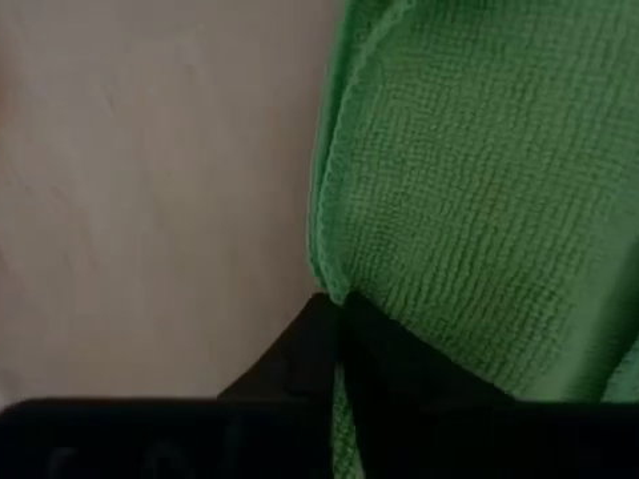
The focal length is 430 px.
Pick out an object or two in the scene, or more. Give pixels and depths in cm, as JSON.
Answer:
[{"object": "towel hem", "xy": [338, 296], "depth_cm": 9.9}]

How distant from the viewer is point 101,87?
9.4 centimetres

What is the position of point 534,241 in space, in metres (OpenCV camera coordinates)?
(0.044, 0.000, 0.090)

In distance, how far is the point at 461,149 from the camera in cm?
9.0

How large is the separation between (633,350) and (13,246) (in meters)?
0.15

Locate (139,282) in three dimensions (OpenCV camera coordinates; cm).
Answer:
(-4.4, 1.1, 10.4)

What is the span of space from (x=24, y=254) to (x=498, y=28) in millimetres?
118

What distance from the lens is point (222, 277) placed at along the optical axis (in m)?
0.10

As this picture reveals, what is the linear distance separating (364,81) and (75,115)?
0.07 metres

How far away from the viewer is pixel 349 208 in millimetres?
97

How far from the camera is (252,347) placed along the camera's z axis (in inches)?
4.24

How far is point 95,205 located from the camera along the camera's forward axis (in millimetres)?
100

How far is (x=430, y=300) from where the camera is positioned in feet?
0.31

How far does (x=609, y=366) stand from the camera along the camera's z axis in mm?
97
